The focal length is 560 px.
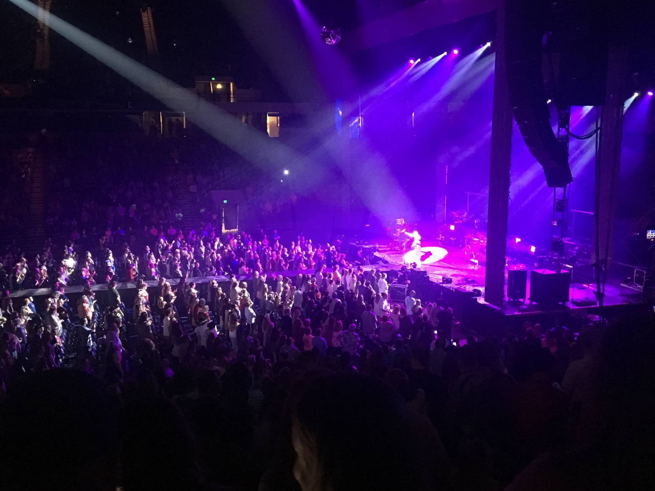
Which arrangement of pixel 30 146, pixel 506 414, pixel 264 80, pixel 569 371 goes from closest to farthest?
pixel 506 414
pixel 569 371
pixel 30 146
pixel 264 80

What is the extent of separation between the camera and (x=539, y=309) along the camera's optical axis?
1131 centimetres

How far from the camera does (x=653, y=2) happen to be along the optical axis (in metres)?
9.45

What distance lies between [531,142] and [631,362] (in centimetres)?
850

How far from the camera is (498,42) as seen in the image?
11.7 meters

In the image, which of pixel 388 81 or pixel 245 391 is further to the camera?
pixel 388 81

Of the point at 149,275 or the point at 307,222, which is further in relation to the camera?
the point at 307,222

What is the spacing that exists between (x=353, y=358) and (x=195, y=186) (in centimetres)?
1639

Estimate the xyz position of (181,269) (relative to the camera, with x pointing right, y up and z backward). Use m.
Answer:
(-3.91, -0.63, -14.85)

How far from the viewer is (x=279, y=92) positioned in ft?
83.1

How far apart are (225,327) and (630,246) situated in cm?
1203

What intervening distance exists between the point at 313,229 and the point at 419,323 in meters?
14.6

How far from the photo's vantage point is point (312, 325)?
980cm

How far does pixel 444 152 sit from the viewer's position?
23.2m

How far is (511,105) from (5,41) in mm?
21658

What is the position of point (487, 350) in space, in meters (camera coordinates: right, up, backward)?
(1.44, -0.95, -5.09)

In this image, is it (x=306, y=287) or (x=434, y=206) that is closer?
(x=306, y=287)

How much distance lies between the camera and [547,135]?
9054 mm

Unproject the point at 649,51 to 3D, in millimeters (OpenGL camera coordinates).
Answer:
(7301, 4398, -12808)

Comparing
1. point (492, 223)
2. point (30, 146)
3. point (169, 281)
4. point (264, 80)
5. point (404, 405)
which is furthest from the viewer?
point (264, 80)

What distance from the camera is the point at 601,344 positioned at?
4.85ft

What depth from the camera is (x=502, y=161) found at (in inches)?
470

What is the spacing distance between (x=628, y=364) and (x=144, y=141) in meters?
23.2
